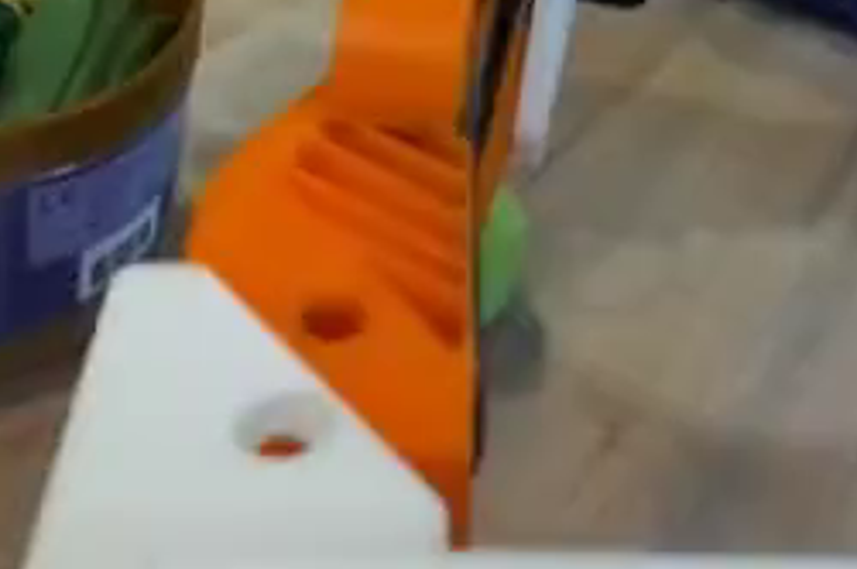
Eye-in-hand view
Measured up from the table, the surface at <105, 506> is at 21.3 centimeters.
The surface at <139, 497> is 21.3 centimeters above the table.
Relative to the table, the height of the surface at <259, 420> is 21.2 centimeters.
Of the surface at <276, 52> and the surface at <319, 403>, the surface at <276, 52> is lower.
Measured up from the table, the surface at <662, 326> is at 0.0 centimeters.
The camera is 28.3 centimeters above the table.
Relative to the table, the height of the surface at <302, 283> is 21.0 centimeters.
